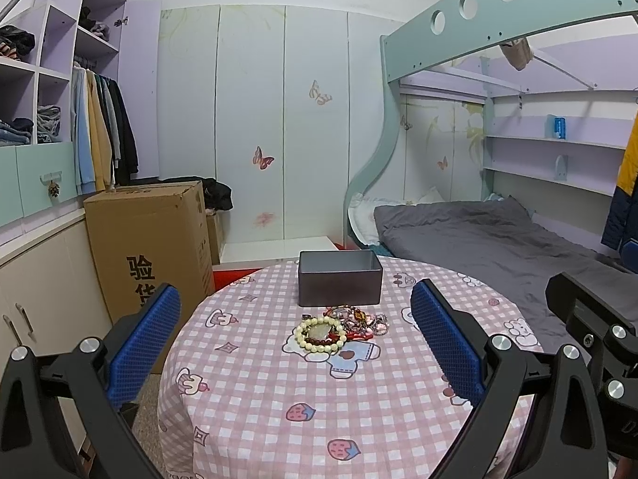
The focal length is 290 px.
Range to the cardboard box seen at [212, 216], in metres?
1.361m
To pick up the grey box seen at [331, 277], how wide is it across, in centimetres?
13.9cm
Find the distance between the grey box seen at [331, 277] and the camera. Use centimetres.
46.0cm
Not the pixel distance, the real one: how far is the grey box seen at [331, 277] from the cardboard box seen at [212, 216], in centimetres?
101.4cm
